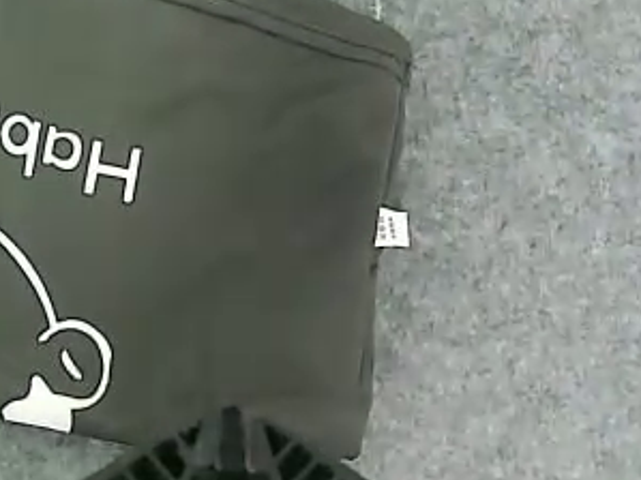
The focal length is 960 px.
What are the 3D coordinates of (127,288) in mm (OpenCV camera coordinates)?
(-65, 16, 322)

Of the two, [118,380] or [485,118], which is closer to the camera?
[118,380]

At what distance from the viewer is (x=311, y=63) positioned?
35.3 centimetres

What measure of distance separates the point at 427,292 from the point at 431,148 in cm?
5.9

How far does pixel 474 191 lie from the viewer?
1.296 ft

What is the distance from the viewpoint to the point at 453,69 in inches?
15.84

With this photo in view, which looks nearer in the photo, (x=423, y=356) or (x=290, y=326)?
(x=290, y=326)

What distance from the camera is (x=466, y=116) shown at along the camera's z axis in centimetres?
40.0

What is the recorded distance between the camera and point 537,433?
38.5cm

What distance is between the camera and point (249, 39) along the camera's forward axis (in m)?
0.346

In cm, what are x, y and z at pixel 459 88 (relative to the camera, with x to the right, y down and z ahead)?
(5.7, -6.2, 40.1)

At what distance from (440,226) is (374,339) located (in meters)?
0.055

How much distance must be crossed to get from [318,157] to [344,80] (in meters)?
0.031

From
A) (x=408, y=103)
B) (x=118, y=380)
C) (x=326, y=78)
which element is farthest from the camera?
(x=408, y=103)

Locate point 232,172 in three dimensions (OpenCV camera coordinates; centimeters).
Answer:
(-3.1, -2.4, 33.9)

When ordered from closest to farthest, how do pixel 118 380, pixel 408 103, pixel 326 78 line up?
1. pixel 118 380
2. pixel 326 78
3. pixel 408 103

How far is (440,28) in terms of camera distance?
1.325 ft

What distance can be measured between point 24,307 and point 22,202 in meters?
0.034

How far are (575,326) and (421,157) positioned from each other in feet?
0.314

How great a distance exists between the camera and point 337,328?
1.103 ft

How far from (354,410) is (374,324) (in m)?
0.045

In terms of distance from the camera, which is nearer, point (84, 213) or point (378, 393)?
point (84, 213)

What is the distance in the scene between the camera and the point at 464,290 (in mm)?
385
